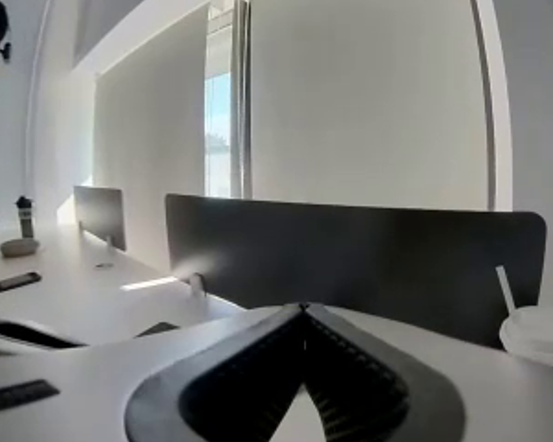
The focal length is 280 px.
Say how far point 98,81 is from point 480,192. Give it in millimeters.
Answer:
Close to 2111 mm.
Say how far point 371,271 is from point 550,299. Give it in millimeters.
Answer:
Close to 284 mm.
Say how far point 118,323 is from point 87,85. Give it in millimeters.
Answer:
Close to 1776 mm.
Does point 98,81 appear deeper in the image than point 371,271? Reply YES or NO.
Answer:
YES.
I'm checking: point 87,85 further than 1000 mm from the camera? Reply YES or NO.
Answer:
YES.
Answer this for the image: point 118,323 closer to the camera than point 273,413? Reply YES or NO.
Answer:
NO.
Guess how far point 550,299 is from the lens. Give it in millimeters.
Answer:
The camera is 308 mm from point 550,299.
What depth would a depth sensor at the camera report for point 480,192 in millimeters?
Answer:
511 mm.
